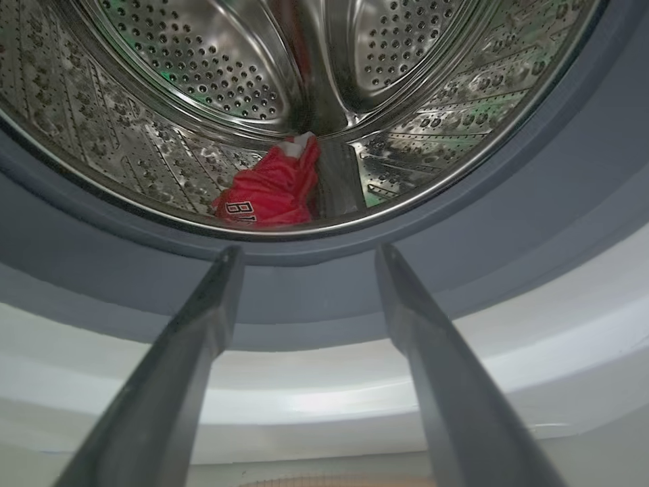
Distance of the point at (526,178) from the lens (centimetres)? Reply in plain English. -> I'd estimate 18.4 centimetres.
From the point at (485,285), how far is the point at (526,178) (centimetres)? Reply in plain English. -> roughly 6.7 centimetres
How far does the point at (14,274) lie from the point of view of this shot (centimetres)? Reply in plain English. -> Close to 13.3 centimetres.
